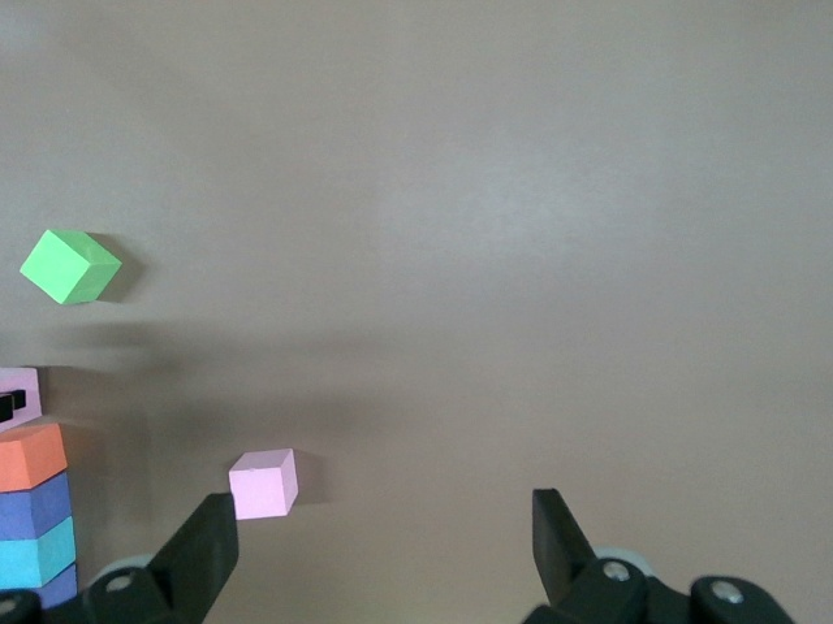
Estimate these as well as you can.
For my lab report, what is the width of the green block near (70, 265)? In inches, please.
3.4 in.
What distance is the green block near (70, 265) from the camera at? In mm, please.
541 mm.
